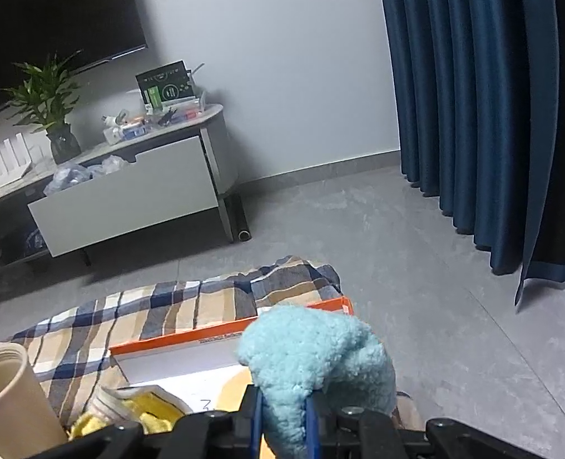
(1) How far from the camera would you say the spot at column 267, row 287 is, in m?
Solution: 0.45
(2) How far from the camera would you say the spot at column 290, row 124 is, in m?
Solution: 1.68
(3) How far from the camera would you say the spot at column 269, row 14 is, in m?
Solution: 1.46
